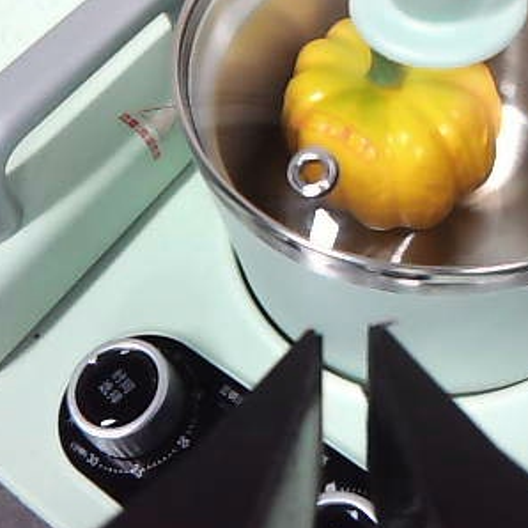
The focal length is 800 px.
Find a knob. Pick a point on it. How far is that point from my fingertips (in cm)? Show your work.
Where the fingertips would meet: pixel (348, 355), depth: about 12.3 cm
Knob: pixel (124, 396), depth: about 25.3 cm
Forward = object depth - fingertip depth = 25.3 - 12.3 = 13.0 cm
Right of the fingertips: about -6.9 cm
Down from the fingertips: about 4.4 cm
Straight-line distance = sqrt(forward^2 + right^2 + down^2) = sqrt(13.0^2 + (-6.9)^2 + 4.4^2) = 15.4 cm
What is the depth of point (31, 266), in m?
0.274
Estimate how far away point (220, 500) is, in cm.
7.6
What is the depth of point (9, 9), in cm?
34.0
